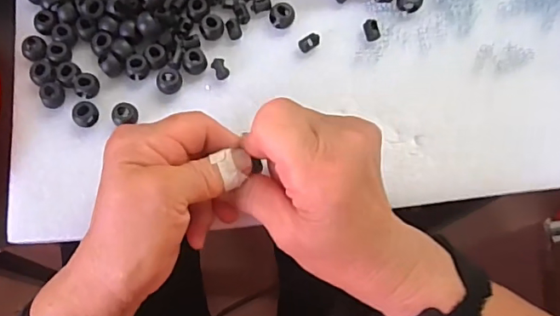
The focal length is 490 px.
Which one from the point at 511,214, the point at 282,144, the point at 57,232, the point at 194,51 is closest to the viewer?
the point at 282,144

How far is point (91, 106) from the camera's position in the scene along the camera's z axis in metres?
0.323

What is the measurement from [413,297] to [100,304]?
168 mm

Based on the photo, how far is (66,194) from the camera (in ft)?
1.015

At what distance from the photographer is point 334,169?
23.5 cm

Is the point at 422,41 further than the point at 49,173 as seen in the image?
Yes

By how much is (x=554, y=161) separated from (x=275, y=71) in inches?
7.75

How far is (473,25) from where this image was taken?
1.238 feet

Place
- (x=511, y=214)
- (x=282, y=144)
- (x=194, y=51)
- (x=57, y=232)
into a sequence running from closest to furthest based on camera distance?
(x=282, y=144) < (x=57, y=232) < (x=194, y=51) < (x=511, y=214)

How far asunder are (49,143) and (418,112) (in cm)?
25.6

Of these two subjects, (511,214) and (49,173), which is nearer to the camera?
(49,173)

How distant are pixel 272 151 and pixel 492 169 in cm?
17.5

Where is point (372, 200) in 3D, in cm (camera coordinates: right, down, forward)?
(4.6, 2.3, 25.8)

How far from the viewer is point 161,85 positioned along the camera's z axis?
1.103ft

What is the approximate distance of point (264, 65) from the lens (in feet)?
1.179

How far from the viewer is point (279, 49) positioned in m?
0.363

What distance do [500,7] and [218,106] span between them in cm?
21.3

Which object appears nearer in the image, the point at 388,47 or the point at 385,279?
the point at 385,279

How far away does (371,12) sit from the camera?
37.6 cm

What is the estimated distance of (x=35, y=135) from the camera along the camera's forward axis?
0.325 meters

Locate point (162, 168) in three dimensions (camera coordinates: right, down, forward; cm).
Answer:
(-6.3, 0.5, 25.2)

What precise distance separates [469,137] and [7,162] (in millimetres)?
315

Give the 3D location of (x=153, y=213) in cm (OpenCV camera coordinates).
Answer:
(-6.3, 2.8, 23.5)
